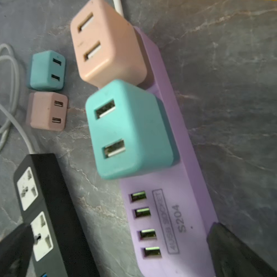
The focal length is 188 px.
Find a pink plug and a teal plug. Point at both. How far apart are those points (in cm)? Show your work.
Pink plug: at (104, 42), depth ≈ 9.6 cm
Teal plug: at (127, 128), depth ≈ 8.3 cm
Gap across the image ≈ 4.3 cm
Depth gap = 9.6 − 8.3 = 1.3 cm
Straight-line distance = √(gap across the image² + depth gap²) = √(4.3² + 1.3²) = 4.5 cm
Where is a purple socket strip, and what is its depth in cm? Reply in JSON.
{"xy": [182, 226], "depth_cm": 10.6}
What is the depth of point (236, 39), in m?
0.12
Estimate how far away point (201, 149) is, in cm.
13.2
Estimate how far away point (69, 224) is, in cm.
18.7
